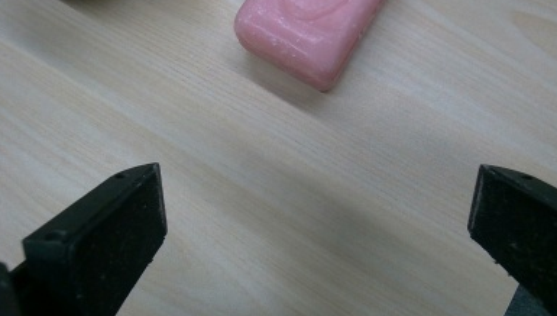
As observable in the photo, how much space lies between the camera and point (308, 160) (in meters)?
0.15

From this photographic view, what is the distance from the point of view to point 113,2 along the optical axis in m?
0.18

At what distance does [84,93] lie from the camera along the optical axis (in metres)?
0.17

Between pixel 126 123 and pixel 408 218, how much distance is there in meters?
0.15

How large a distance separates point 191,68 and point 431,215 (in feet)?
0.46

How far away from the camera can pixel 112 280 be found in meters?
0.07

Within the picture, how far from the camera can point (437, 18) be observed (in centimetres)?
15.6

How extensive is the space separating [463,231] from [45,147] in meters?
0.21

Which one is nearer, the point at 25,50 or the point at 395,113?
the point at 395,113

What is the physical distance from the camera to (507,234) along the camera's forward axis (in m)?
0.08

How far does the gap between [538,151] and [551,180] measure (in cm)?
1.4

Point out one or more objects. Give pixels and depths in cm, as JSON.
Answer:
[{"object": "soap", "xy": [311, 19], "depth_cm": 13.3}]

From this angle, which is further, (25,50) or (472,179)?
(25,50)

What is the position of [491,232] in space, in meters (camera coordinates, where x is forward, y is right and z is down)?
(0.081, 0.056, 0.020)

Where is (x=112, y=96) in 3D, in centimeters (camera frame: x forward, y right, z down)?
(16.8, -8.8, -3.3)

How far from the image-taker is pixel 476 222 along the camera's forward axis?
0.09m

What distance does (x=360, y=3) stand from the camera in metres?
0.13
